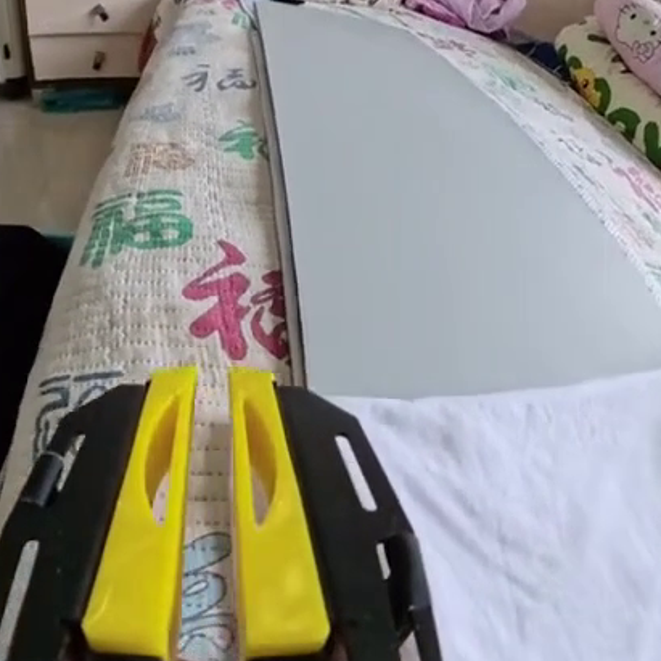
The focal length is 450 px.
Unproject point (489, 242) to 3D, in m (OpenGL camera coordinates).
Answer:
(0.158, 0.086, -0.435)

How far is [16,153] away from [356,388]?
56.71 inches

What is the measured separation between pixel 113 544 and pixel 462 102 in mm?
877

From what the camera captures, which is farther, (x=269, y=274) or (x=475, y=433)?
(x=269, y=274)

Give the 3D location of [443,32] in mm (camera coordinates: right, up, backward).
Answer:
(433, 995, -1362)

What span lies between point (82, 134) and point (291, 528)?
159.6 cm

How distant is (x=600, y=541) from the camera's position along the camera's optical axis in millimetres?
250

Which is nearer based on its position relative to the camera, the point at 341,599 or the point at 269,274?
the point at 341,599

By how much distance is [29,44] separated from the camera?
114.9 cm

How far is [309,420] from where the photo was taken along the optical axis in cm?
10.3

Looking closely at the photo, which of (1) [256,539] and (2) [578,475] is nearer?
(1) [256,539]

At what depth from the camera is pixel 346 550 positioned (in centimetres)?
7.4

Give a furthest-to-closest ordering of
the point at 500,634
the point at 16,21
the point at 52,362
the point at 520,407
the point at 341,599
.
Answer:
the point at 16,21 > the point at 520,407 > the point at 52,362 > the point at 500,634 > the point at 341,599

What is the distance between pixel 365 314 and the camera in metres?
0.313

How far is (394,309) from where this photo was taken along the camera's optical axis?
326 mm

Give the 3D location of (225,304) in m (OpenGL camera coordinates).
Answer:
(-0.071, 0.018, -0.303)

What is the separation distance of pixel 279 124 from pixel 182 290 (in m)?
0.286

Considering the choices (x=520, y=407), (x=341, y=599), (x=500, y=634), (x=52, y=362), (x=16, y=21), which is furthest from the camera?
(x=16, y=21)

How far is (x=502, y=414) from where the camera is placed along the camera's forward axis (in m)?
0.291

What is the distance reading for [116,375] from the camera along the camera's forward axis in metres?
0.241

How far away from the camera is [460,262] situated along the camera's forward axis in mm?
393

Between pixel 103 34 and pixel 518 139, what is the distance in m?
1.329

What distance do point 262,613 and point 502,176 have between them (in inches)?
24.04
